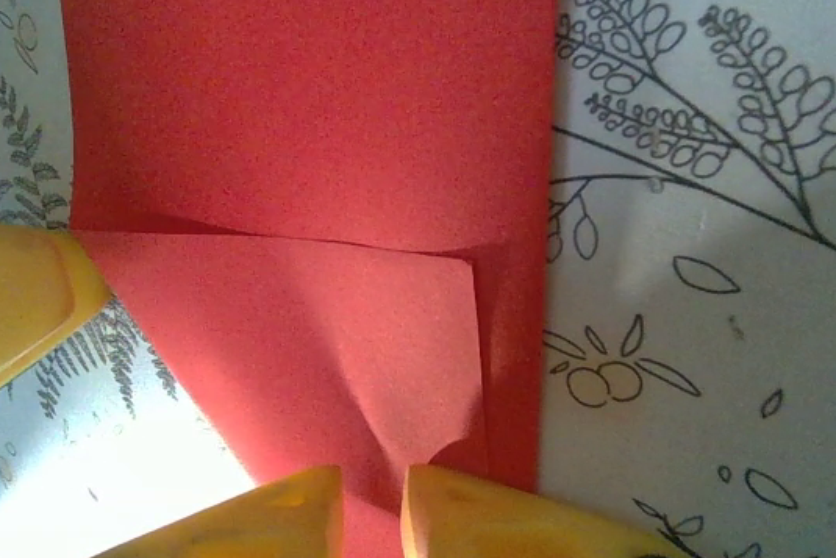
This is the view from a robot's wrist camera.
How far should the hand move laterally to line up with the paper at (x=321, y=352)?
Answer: Left 0.4 inches
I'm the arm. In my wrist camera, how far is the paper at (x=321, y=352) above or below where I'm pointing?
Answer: Up 0.7 inches
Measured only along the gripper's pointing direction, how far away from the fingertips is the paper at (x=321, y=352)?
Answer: 0.5 inches
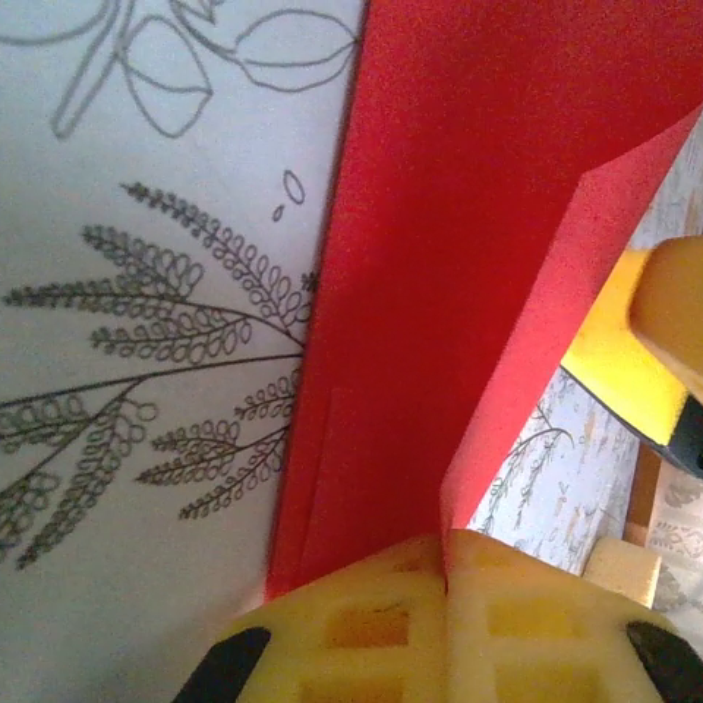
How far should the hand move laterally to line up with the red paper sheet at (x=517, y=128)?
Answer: Right 0.3 inches
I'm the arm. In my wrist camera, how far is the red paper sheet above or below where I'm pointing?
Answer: Up 2.6 inches
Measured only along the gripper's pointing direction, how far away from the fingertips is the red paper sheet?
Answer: 0.5 inches
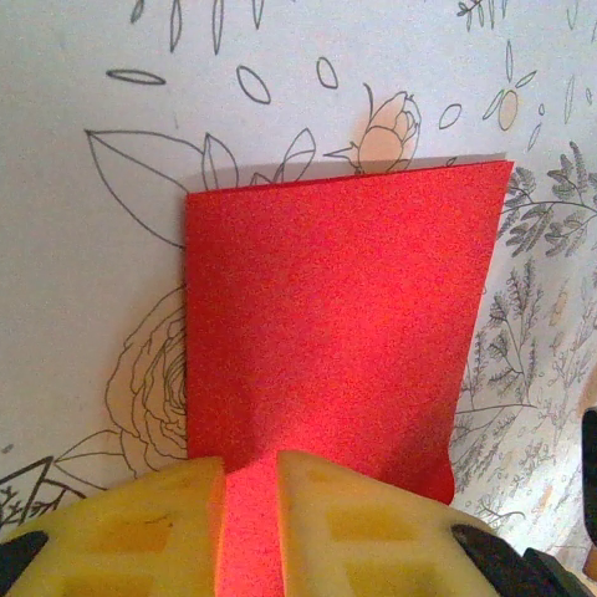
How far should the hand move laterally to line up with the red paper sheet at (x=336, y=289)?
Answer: Right 0.7 inches
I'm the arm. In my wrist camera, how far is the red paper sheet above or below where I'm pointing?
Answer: Up 1.3 inches
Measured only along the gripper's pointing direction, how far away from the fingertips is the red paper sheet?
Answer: 0.7 inches
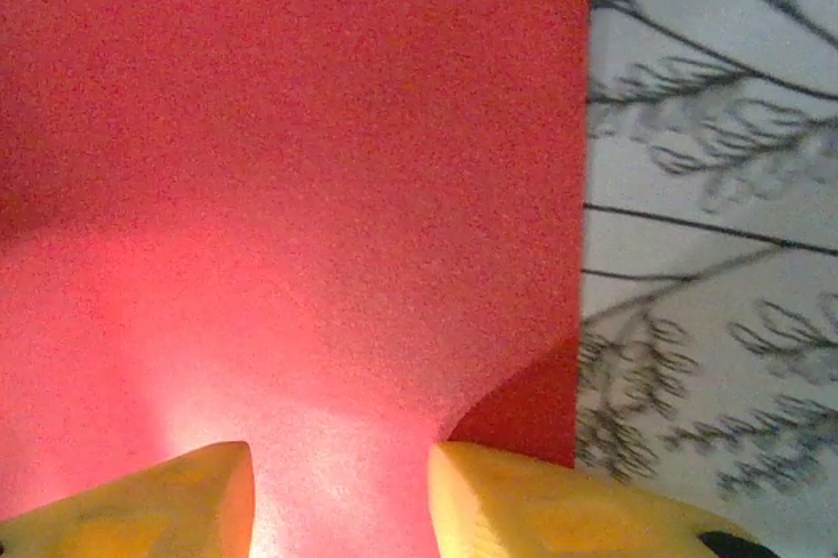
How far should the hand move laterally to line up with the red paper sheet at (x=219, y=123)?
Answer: Left 0.7 inches
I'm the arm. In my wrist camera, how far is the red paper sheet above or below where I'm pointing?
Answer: Up 1.9 inches
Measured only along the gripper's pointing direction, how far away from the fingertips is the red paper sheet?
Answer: 0.6 inches
